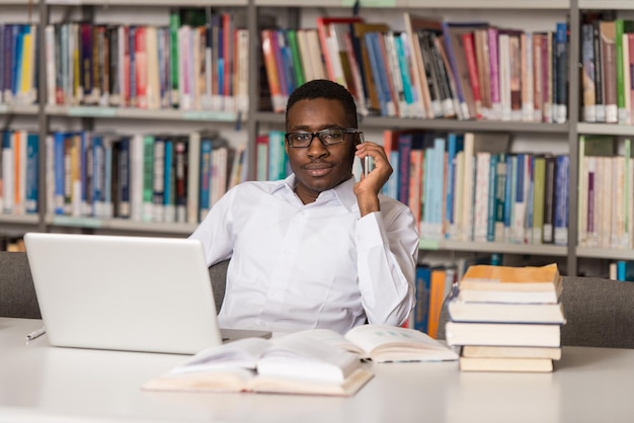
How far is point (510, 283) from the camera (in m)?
2.709
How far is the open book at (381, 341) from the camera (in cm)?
278.4
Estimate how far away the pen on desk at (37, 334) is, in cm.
297.4
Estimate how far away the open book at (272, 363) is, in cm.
261.4
